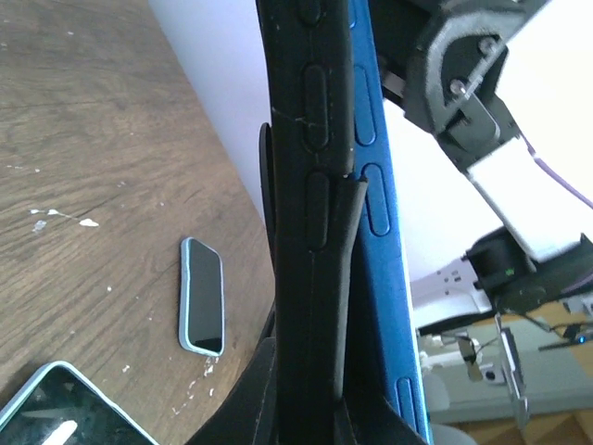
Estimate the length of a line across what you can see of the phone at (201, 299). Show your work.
Actual size ≈ 15.0 cm
Edge pixels: (201, 243), (201, 353)
Apparent size = 353 − 243 = 110 px
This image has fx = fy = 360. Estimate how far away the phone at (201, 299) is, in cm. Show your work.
Distance = focal length × actual size ÷ apparent size = 360 × 15.0 ÷ 110 = 49.1 cm
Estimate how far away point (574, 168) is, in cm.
69.1
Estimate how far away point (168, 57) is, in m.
0.65
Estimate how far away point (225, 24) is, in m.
0.71
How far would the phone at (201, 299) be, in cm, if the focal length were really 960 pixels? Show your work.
Distance = focal length × actual size ÷ apparent size = 960 × 15.0 ÷ 110 = 130.9 cm
